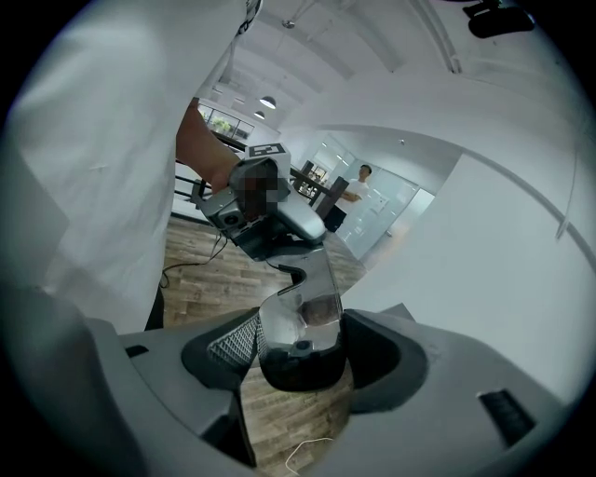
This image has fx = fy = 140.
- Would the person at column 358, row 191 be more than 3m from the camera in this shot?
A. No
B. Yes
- A.
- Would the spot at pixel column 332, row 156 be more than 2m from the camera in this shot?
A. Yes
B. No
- A.
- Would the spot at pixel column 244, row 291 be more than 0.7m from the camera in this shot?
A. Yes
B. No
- A.
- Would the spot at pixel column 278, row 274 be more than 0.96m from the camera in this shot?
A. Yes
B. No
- A.
